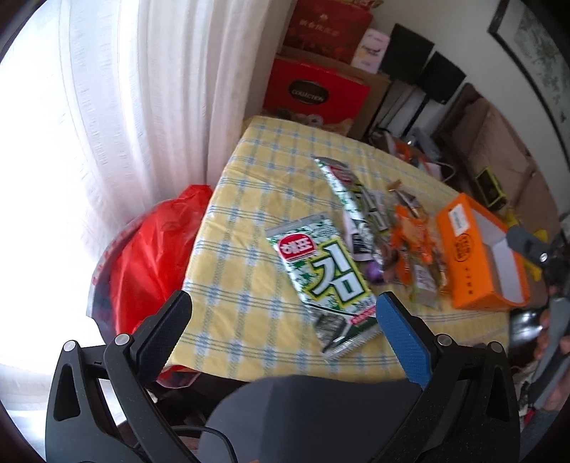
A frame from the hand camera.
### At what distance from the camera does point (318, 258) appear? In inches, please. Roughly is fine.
Roughly 9 inches.

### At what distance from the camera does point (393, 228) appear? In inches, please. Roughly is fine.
Roughly 10 inches.

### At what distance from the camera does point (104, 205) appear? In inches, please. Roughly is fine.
Roughly 11 inches.

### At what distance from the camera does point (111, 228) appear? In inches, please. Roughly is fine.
Roughly 12 inches.

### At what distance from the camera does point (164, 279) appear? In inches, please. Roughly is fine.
Roughly 12 inches.

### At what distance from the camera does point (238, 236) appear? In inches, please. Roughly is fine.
Roughly 9 inches.

